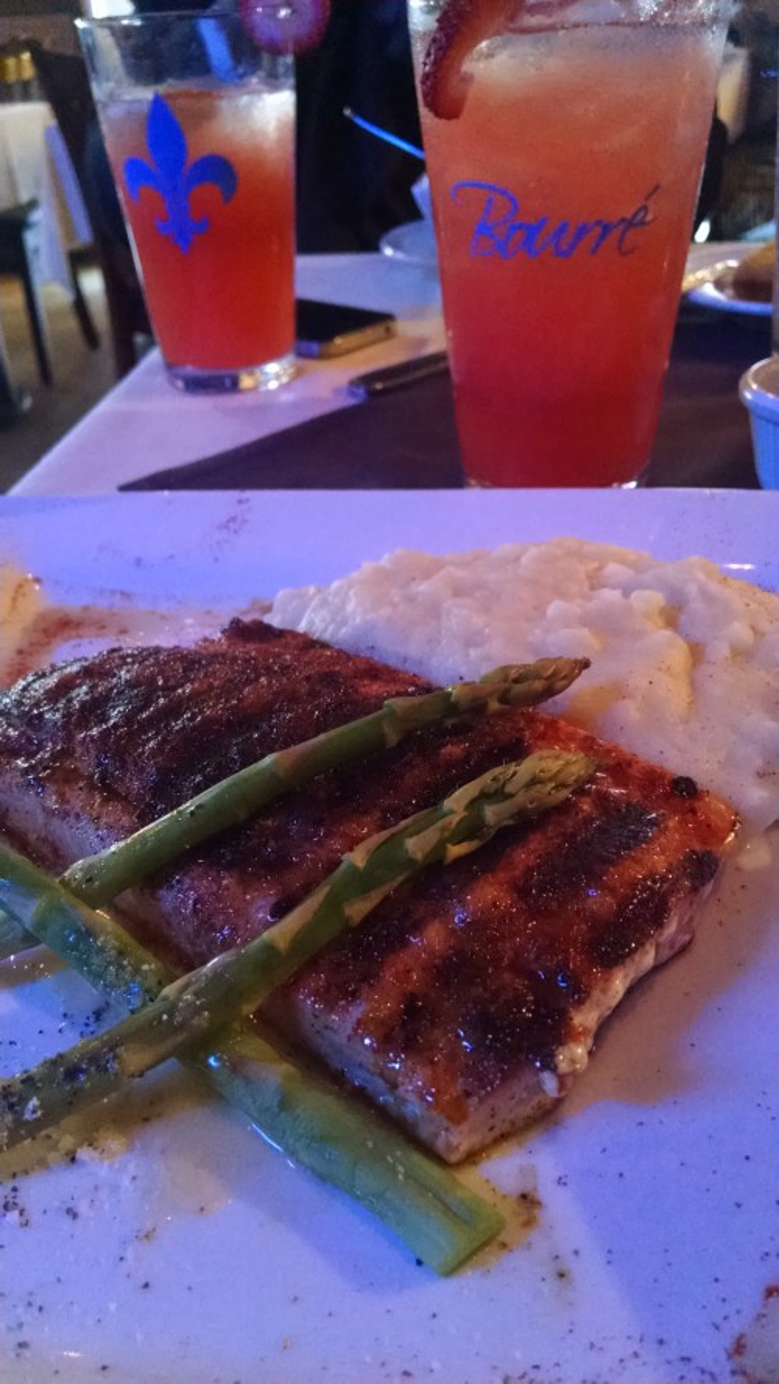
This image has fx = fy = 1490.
* **the blue fleur-de-lis logo on glass at (176, 175) grasp width:** 0.049 m
* **the tall glass of pink drink at (204, 187) depth from viewpoint:** 0.515 m
* **the blue cursive text reading bourré at (541, 229) longest dimension:** 0.054 m
* **the tall glass of pink drink at (204, 187) major axis length:** 0.132 m
* **the blue fleur-de-lis logo on glass at (176, 175) depth value:** 0.512 m
